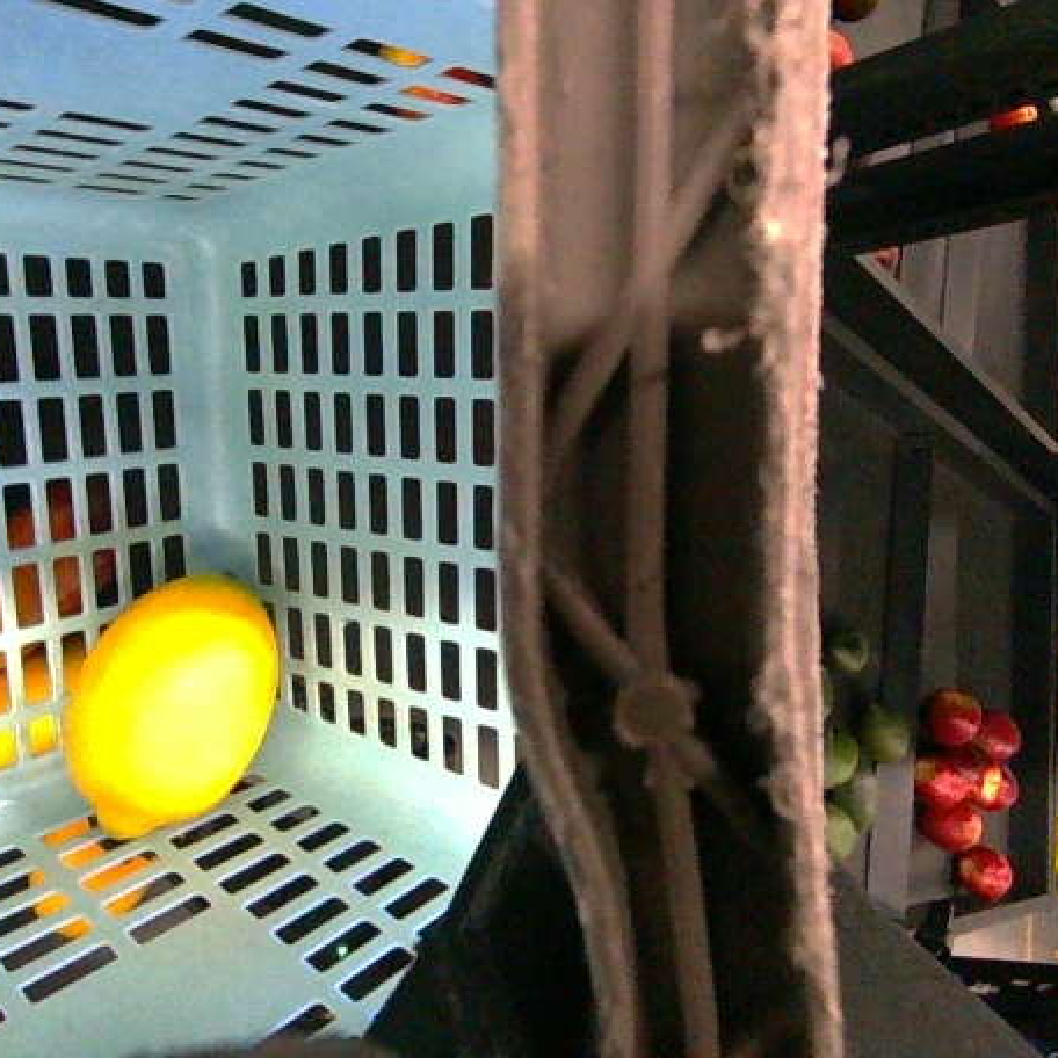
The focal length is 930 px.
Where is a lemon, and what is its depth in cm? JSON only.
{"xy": [165, 699], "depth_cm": 29.4}
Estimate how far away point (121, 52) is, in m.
0.18
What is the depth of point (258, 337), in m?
0.32
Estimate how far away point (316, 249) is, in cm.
29.9
